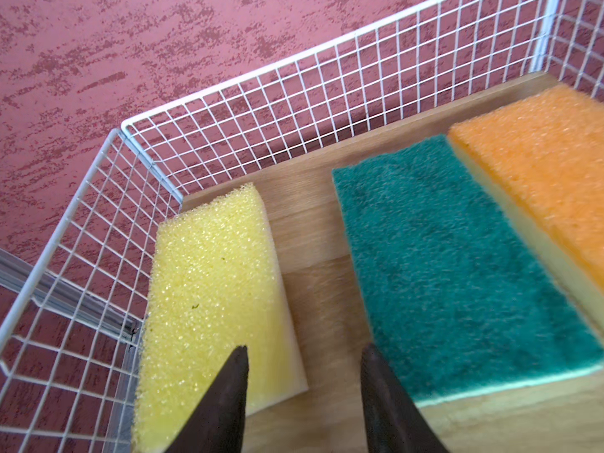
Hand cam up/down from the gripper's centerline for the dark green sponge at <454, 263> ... Up.
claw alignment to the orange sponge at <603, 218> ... Right: 11.9cm / up: 3.1cm.
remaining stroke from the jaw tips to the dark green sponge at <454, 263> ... 3.2cm.
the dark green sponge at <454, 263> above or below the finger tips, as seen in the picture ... Above.
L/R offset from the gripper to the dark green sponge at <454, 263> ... Right: 6.3cm.
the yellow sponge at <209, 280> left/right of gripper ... Left.
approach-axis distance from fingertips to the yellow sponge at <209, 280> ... 5.1cm.
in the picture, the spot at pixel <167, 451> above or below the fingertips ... Below.
